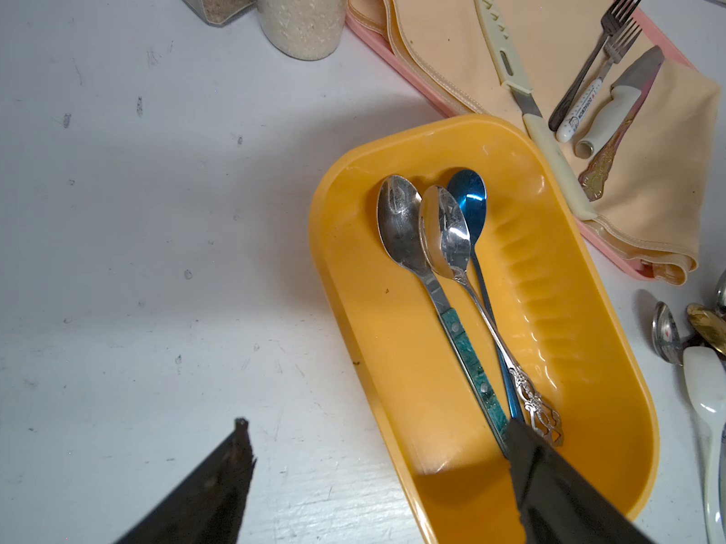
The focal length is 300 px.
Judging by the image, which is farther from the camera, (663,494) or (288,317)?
(663,494)

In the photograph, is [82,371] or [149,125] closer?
[82,371]

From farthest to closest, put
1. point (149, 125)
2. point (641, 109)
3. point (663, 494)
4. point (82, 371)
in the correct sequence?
1. point (641, 109)
2. point (663, 494)
3. point (149, 125)
4. point (82, 371)

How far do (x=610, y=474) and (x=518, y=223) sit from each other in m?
0.17

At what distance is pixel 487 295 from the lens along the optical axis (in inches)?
9.17

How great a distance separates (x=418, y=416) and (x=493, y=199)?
0.530 feet

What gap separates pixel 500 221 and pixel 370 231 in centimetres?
10.3

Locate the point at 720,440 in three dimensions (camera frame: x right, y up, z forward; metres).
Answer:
(0.324, -0.143, 0.261)

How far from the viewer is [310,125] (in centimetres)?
23.0

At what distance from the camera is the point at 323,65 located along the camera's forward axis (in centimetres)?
23.9

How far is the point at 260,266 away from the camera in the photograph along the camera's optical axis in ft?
0.68

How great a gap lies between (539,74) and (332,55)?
0.650 ft

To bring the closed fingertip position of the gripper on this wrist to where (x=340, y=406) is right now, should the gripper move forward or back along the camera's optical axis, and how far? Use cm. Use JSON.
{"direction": "forward", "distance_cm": 11.2}

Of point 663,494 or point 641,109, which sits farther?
point 641,109

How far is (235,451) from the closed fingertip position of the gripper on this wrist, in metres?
0.04

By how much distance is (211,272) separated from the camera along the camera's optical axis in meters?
0.20

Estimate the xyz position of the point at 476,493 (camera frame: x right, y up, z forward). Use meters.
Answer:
(0.081, -0.147, 0.215)

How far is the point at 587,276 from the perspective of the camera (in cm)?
19.6

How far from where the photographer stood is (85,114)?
198mm

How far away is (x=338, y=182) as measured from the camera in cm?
17.2

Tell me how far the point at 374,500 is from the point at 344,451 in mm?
36

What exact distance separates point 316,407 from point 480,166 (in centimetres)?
19.6

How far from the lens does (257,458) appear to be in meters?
0.19

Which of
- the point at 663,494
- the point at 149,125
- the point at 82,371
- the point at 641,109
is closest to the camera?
the point at 82,371

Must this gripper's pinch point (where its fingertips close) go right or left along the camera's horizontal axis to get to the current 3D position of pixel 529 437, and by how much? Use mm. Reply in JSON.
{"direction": "right", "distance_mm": 41}

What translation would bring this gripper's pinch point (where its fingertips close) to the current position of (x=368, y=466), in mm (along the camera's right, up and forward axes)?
(-1, -74, 111)

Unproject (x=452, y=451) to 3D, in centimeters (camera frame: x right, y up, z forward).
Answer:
(6.5, -12.0, 21.7)
